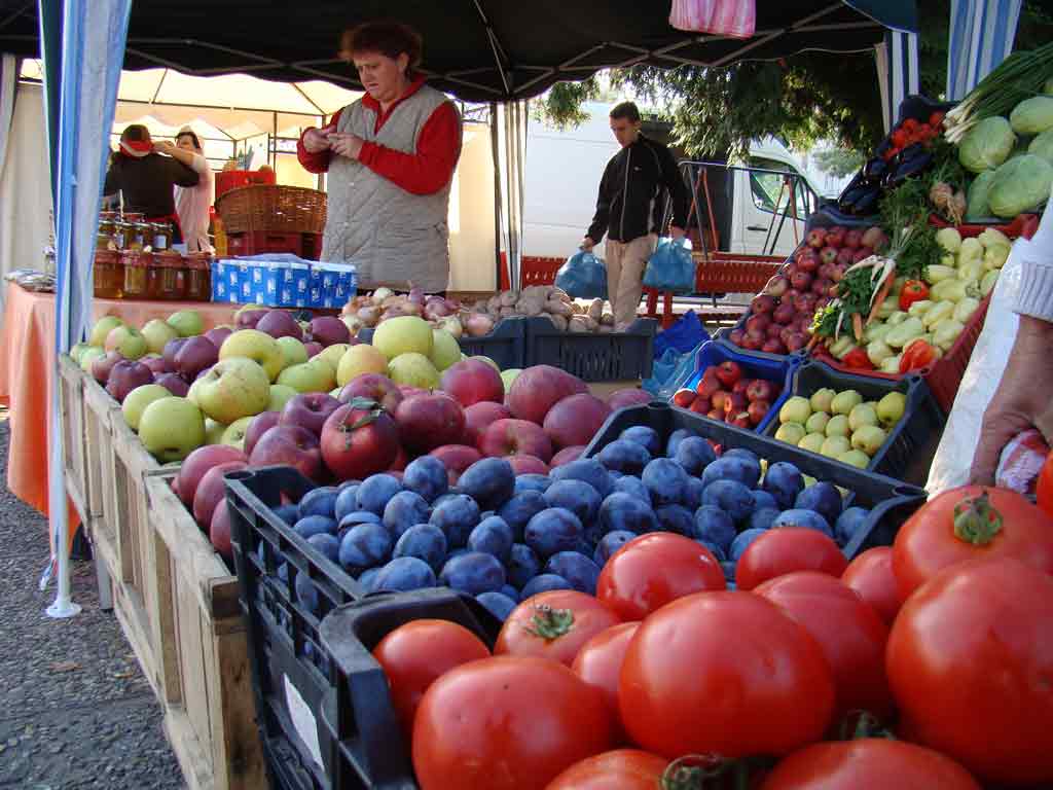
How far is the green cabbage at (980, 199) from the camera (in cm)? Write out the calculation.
Endpoints: (982, 171), (979, 223)
Real size ~ 24.5 cm
Size in the image = sqrt((982 - 979)**2 + (223 - 171)**2) = 52 px
Focal length ~ 820 px
Distance = focal length * real size / size in the image = 820 * 24.5 / 52 = 386.3 cm
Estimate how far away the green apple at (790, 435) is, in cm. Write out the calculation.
Endpoints: (774, 433), (807, 433)
Real size ~ 14.9 cm
Size in the image = 807 - 774 = 33 px
Distance = focal length * real size / size in the image = 820 * 14.9 / 33 = 370.2 cm
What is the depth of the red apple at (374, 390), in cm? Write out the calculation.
Endpoints: (342, 387), (401, 399)
Real size ~ 14.7 cm
Size in the image = sqrt((401 - 342)**2 + (399 - 387)**2) = 60 px
Distance = focal length * real size / size in the image = 820 * 14.7 / 60 = 200.9 cm
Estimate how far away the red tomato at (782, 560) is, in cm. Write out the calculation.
Endpoints: (735, 576), (846, 560)
Real size ~ 13.6 cm
Size in the image = sqrt((846 - 735)**2 + (576 - 560)**2) = 112 px
Distance = focal length * real size / size in the image = 820 * 13.6 / 112 = 99.6 cm
